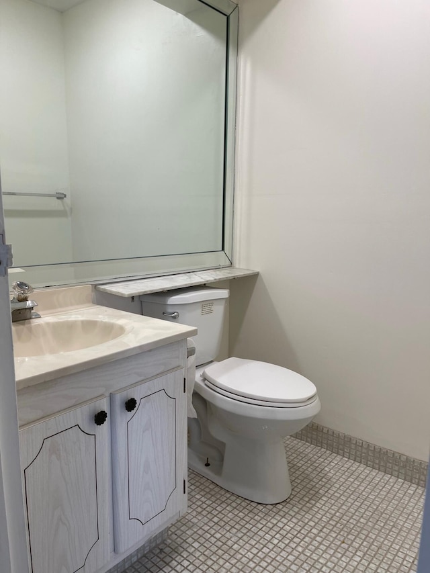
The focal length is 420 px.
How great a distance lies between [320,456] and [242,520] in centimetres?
60

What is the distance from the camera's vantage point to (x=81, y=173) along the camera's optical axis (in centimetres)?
211

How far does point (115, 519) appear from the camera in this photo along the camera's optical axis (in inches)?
45.8

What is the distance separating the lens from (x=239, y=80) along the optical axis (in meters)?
2.15

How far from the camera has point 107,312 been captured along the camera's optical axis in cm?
151

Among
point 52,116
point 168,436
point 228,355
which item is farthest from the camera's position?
point 228,355

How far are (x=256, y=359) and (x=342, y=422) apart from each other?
0.53 m

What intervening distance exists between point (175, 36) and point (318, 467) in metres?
2.14

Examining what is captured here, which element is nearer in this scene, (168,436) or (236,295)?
(168,436)

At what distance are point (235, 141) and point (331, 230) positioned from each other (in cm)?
73

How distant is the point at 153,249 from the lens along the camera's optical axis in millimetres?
2021

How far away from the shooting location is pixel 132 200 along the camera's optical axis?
82.8 inches

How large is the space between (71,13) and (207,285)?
55.4 inches

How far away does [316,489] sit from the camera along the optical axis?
5.82 ft

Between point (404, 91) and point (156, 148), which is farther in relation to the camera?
point (156, 148)

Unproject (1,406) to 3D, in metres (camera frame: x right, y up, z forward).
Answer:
(-0.28, -0.16, 0.55)

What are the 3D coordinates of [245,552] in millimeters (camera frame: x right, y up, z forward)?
(104, -907, 1432)

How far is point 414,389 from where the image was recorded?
1.77 metres

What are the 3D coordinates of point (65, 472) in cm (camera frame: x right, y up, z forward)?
(-36, -45, 101)

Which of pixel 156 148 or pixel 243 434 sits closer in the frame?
pixel 243 434

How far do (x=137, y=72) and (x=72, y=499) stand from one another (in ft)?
6.11

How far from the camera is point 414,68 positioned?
63.2 inches

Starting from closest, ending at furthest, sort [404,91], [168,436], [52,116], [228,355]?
1. [168,436]
2. [404,91]
3. [52,116]
4. [228,355]
